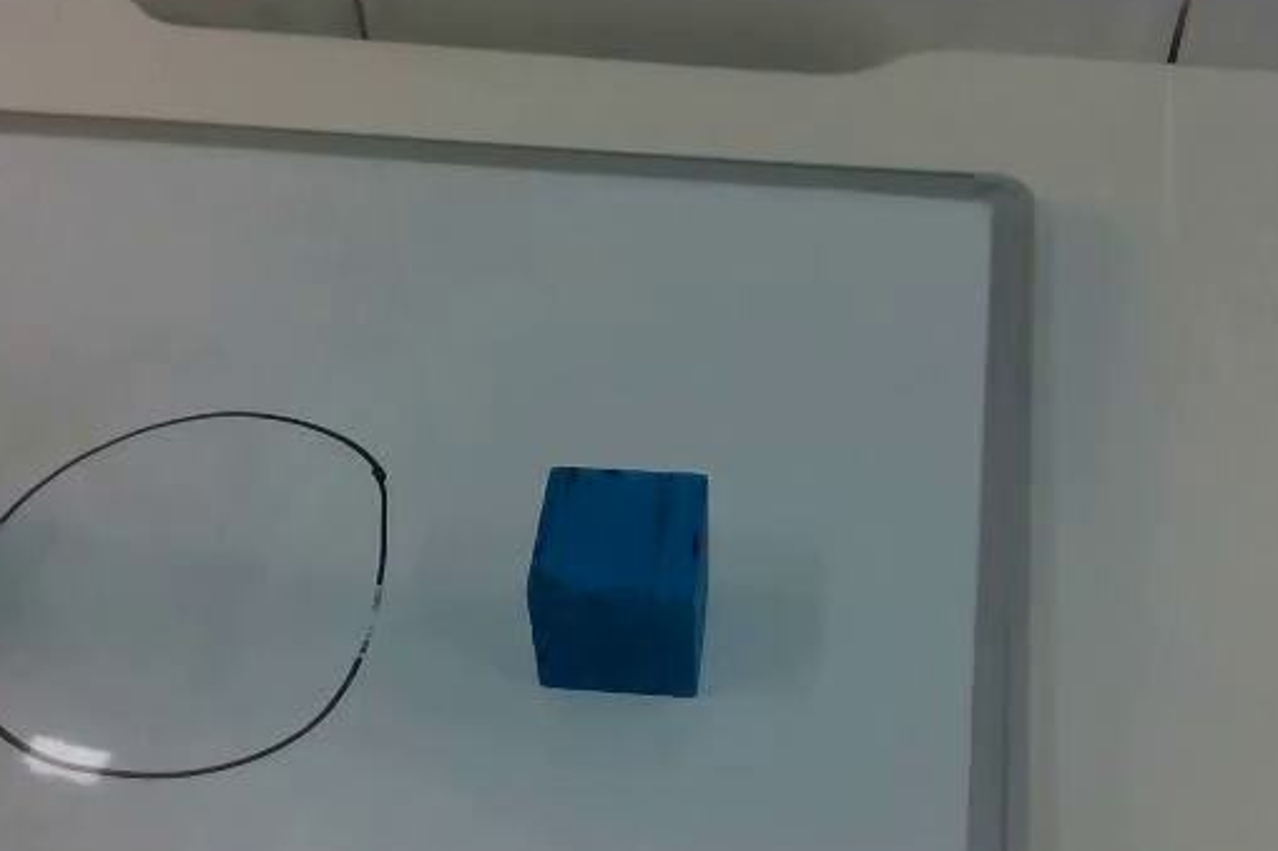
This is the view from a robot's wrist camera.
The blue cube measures 5.0cm across.
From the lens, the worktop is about 52.9cm away.
